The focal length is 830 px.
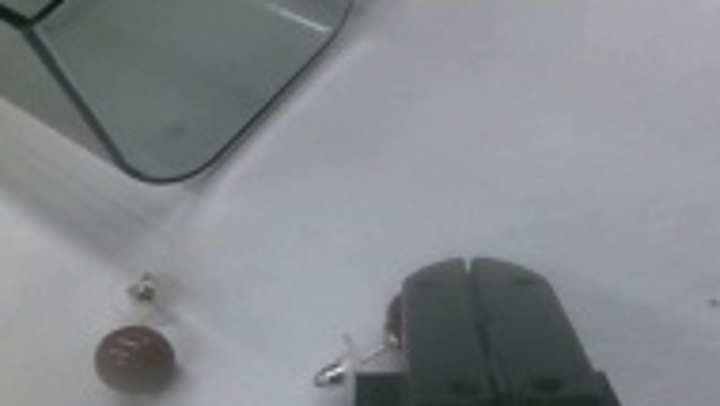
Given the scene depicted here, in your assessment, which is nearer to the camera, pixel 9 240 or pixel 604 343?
pixel 604 343

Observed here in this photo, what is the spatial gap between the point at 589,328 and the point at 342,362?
0.119 feet

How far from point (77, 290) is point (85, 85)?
1.49 inches

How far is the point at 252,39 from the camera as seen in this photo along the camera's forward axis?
6.41 inches

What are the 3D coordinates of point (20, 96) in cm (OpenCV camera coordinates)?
(-5.9, -1.8, 14.9)

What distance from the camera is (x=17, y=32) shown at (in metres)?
0.11

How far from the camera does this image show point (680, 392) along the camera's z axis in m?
0.11

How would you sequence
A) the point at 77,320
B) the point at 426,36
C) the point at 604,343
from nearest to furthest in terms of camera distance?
the point at 604,343, the point at 77,320, the point at 426,36

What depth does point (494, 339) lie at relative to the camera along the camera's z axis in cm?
8.1

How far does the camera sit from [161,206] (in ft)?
0.48

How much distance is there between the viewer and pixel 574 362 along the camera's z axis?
0.07 meters

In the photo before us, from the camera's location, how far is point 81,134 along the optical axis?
13.2cm

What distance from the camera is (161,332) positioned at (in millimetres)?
132

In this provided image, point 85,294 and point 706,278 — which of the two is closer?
point 706,278

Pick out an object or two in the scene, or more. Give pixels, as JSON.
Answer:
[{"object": "small silver pin", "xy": [350, 369]}]

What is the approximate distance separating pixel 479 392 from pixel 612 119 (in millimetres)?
79

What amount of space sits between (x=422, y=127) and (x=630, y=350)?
0.05 m

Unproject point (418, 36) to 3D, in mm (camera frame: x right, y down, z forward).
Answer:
(11, -31, 159)
